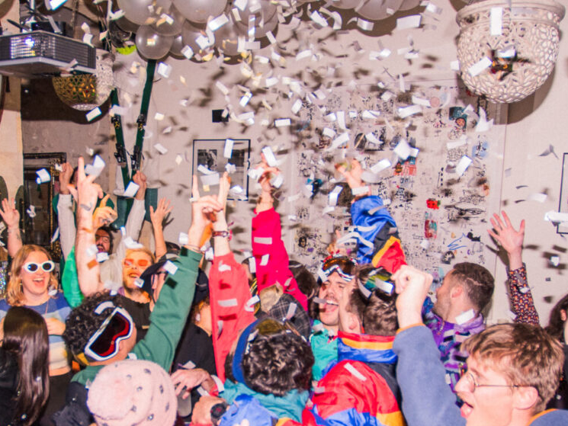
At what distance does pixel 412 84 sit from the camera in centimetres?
475

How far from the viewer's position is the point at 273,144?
527cm

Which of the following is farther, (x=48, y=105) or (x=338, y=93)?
(x=48, y=105)

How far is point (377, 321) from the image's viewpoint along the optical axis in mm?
2181

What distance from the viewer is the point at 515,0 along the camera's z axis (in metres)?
3.31

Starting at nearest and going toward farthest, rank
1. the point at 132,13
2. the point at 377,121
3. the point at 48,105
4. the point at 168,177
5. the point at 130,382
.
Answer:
the point at 130,382, the point at 132,13, the point at 377,121, the point at 168,177, the point at 48,105

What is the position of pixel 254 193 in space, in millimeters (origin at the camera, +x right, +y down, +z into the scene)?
(-297, -156, 5348)

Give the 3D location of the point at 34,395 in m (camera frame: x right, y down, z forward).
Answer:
(-0.99, 0.72, 2.21)

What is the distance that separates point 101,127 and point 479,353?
218 inches

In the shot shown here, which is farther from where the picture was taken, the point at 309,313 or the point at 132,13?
the point at 132,13

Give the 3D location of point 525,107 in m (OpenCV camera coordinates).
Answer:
(1.64, -0.70, 4.40)

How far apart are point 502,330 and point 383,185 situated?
10.8 feet

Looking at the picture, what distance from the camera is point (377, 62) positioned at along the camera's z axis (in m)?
4.91

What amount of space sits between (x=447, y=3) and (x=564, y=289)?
223cm

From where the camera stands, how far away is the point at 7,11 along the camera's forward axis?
4.50 meters

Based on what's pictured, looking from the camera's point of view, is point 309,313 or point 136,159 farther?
point 136,159

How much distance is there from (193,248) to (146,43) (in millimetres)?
3038

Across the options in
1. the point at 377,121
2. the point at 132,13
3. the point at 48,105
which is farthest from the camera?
the point at 48,105

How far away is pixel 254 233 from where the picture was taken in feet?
9.68

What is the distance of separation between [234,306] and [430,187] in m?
2.54

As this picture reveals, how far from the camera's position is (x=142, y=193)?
5.72 m

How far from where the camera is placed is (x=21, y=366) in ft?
7.15

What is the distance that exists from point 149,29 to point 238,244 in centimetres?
196
